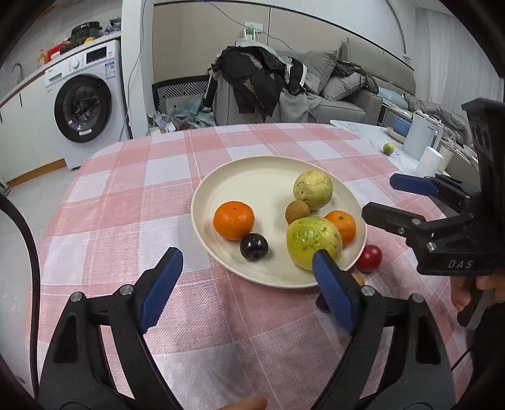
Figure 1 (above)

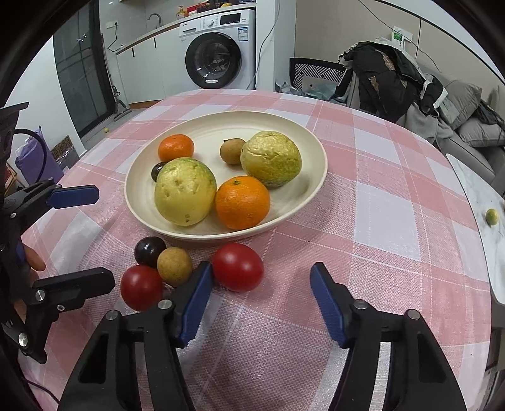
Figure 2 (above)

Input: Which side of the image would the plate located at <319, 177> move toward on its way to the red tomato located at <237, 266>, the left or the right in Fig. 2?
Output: left
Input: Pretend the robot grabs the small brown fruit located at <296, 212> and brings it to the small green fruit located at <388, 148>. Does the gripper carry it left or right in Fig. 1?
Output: right
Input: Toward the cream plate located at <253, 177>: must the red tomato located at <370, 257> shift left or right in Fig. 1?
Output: left
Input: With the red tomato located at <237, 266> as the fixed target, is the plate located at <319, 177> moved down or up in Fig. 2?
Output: down
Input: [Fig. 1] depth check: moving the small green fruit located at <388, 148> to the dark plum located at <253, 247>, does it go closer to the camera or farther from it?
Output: closer
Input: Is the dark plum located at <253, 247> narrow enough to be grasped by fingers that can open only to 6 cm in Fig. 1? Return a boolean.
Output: True
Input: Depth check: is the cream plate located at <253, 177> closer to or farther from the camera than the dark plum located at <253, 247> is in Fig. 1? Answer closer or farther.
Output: farther
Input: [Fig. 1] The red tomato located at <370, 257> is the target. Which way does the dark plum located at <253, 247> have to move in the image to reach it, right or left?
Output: right
